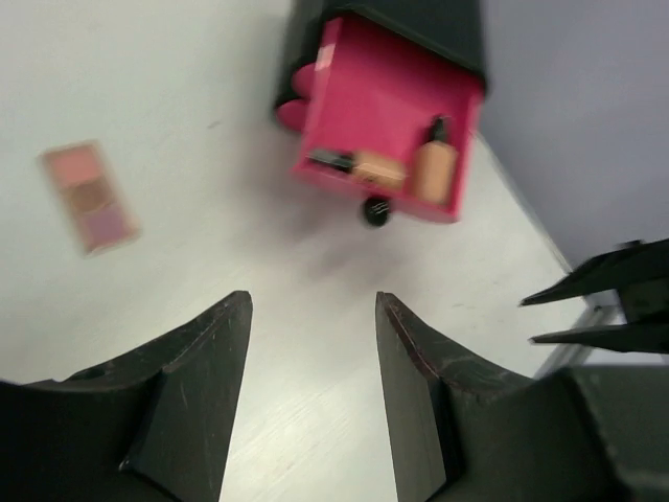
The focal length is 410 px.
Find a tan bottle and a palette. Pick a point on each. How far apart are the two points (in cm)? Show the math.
Tan bottle: pixel (435, 157), depth ≈ 38.8 cm
Palette: pixel (77, 169), depth ≈ 37.3 cm
Gap in the image plane ≈ 33.1 cm
Depth gap = 38.8 - 37.3 = 1.5 cm
Straight-line distance = √(gap in the image plane² + depth gap²) = √(33.1² + 1.5²) = 33.1 cm
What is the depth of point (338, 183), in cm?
37.6
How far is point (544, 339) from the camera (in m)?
0.302
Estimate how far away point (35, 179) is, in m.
0.359
